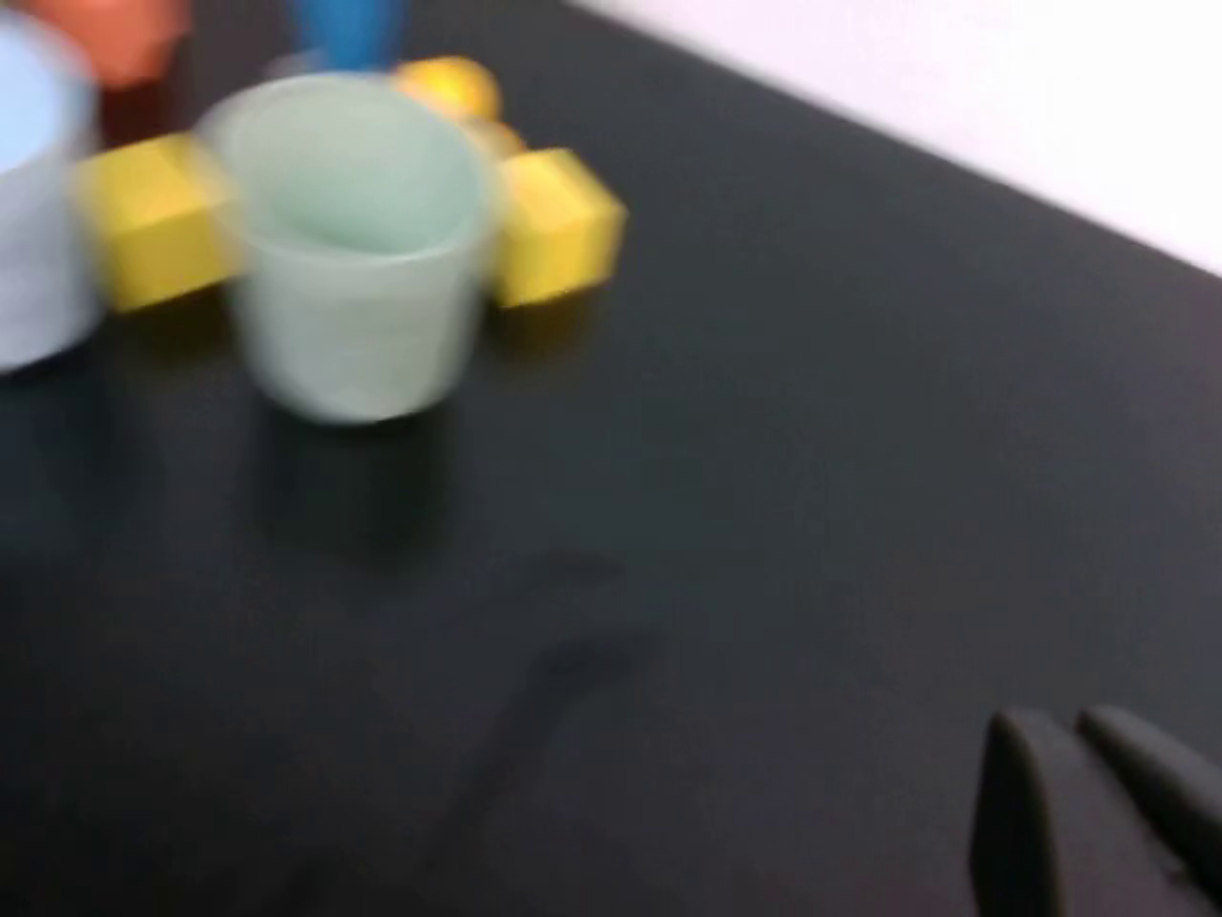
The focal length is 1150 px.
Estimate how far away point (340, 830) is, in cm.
30.9
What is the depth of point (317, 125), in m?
0.368
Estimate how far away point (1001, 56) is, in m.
0.545
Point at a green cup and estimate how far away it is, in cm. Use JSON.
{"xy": [363, 201], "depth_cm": 39.2}
